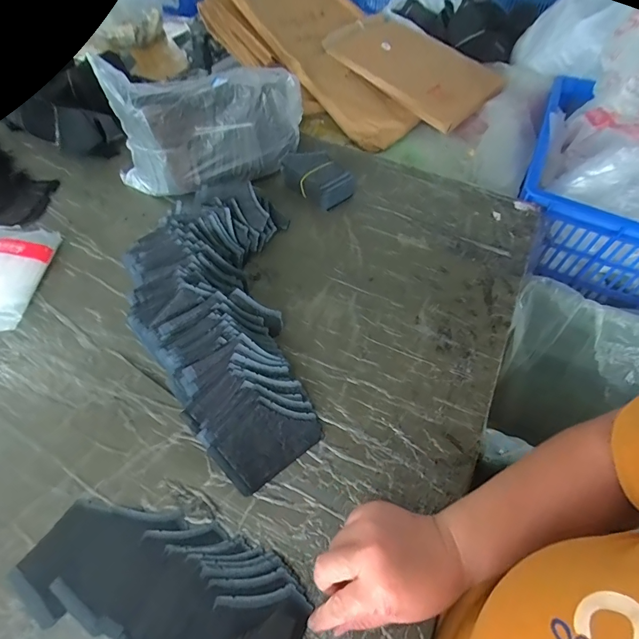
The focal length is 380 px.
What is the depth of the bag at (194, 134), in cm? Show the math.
Opposite edges: (103, 93), (302, 108)
Real span: about 31.8 cm
Span in pixels = sqrt((302 - 103)^2 + (108 - 93)^2) = 200 px
Depth = focal length * real span / span in pixels = 380 * 31.8 / 200 = 60.4 cm
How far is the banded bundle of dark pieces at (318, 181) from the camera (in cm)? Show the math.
Opposite edges: (286, 155), (348, 199)
Real span: about 12.7 cm
Span in pixels = sqrt((348 - 286)^2 + (199 - 155)^2) = 76 px
Depth = focal length * real span / span in pixels = 380 * 12.7 / 76 = 63.5 cm
